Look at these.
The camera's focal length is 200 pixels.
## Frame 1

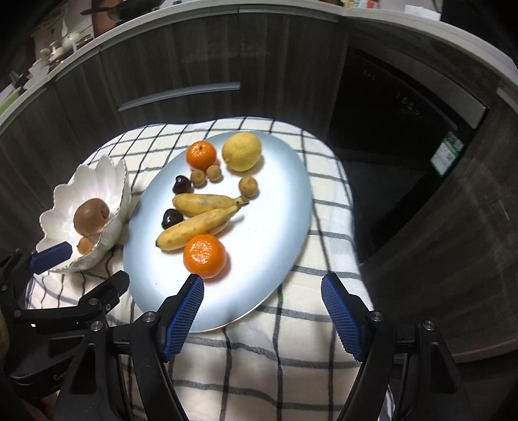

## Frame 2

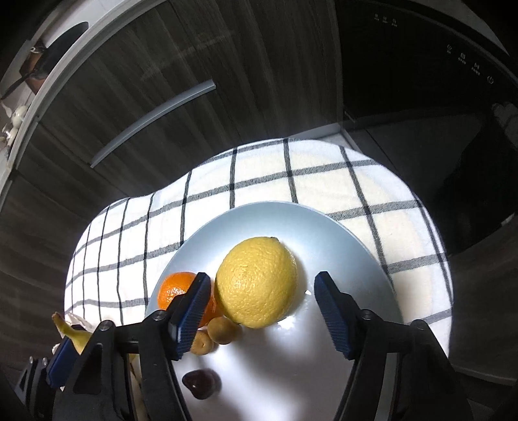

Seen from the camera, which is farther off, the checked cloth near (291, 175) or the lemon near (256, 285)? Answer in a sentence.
The checked cloth is further.
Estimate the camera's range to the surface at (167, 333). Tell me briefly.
Maybe 6.7 centimetres.
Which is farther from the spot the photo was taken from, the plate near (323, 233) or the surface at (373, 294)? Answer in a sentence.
The plate near (323, 233), it's more distant.
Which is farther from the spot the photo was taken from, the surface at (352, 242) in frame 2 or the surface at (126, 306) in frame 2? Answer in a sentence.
My answer is the surface at (126, 306) in frame 2.
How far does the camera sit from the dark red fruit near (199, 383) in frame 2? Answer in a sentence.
That's 11.7 centimetres.
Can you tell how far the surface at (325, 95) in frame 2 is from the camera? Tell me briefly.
About 58.6 centimetres from the camera.
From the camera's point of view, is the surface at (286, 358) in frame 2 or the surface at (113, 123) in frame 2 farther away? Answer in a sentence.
I think the surface at (113, 123) in frame 2.
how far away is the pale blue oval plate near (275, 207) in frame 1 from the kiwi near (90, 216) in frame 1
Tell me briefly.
25.5 centimetres or so.
